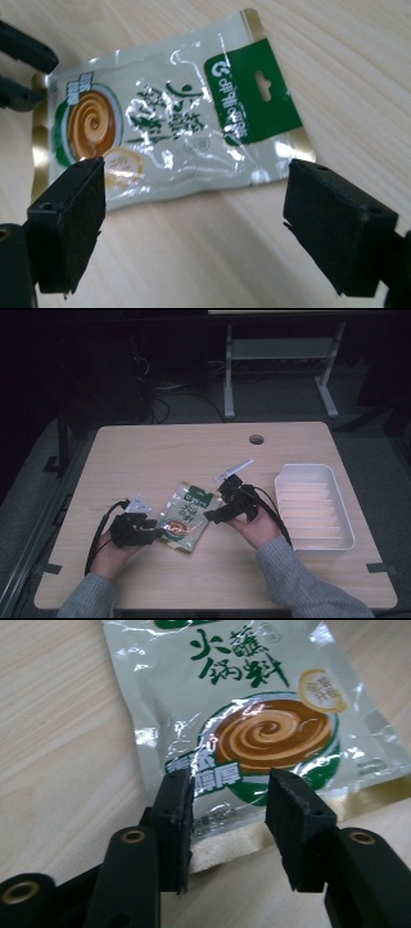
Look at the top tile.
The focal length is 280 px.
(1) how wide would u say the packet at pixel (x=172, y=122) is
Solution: Approximately 0.174m.
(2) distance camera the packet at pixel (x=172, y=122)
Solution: I'd estimate 0.191m.
